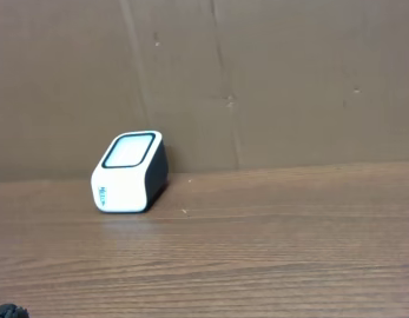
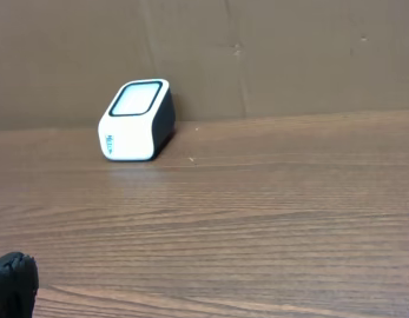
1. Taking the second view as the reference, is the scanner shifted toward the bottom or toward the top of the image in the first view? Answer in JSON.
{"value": "toward the bottom"}
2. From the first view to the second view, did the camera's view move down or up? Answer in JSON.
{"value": "down"}
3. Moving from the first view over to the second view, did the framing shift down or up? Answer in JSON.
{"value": "down"}
